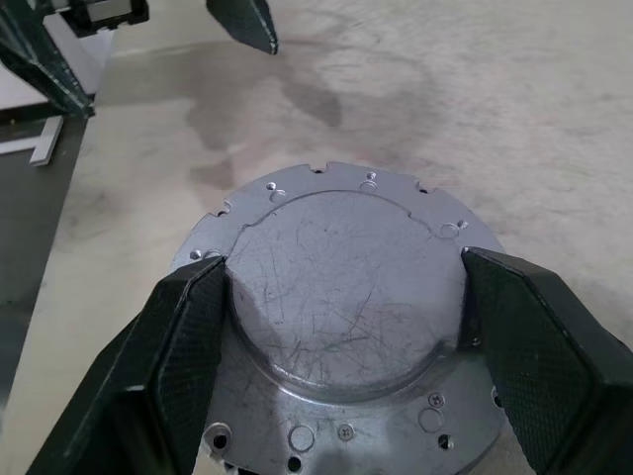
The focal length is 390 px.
The point at (460, 134) and the lid at pixel (340, 298) sit about 16.2 cm from each other.
In this image, the depth of the point at (163, 174) is roughly 22.4 cm.
The camera depth at the point at (280, 250) is 10.4 cm.
